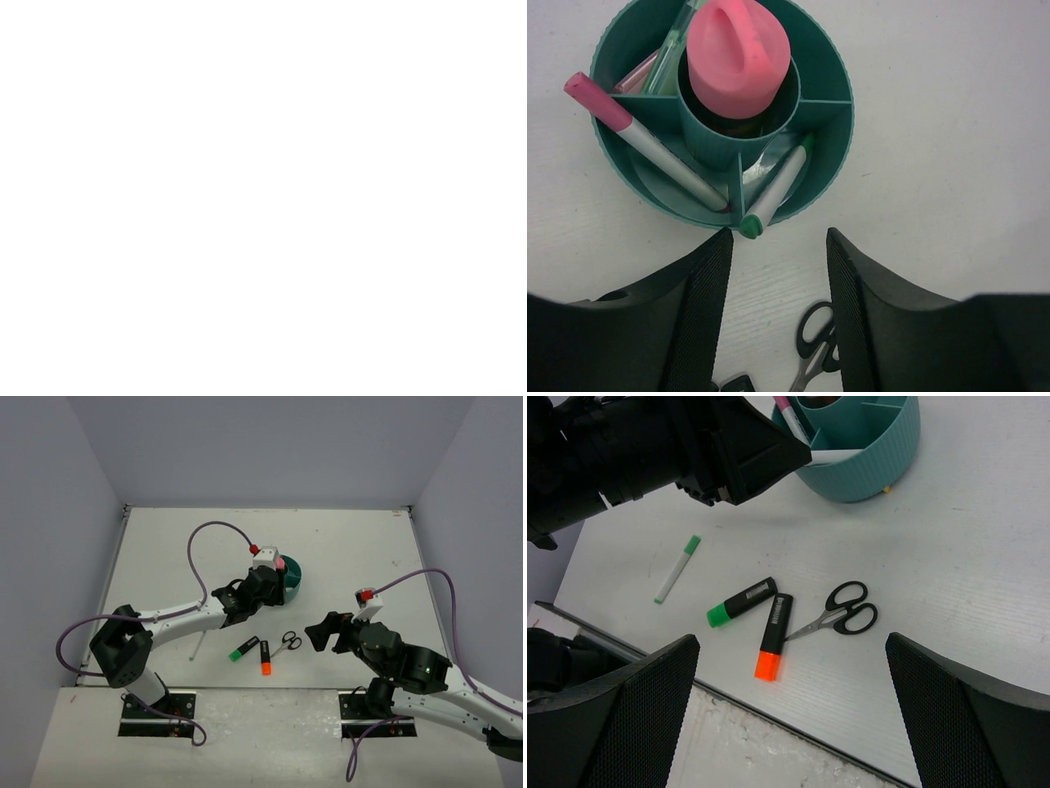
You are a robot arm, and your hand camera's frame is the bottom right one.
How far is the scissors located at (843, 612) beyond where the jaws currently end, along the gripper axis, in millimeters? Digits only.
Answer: 136
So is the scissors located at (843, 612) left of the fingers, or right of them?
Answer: right
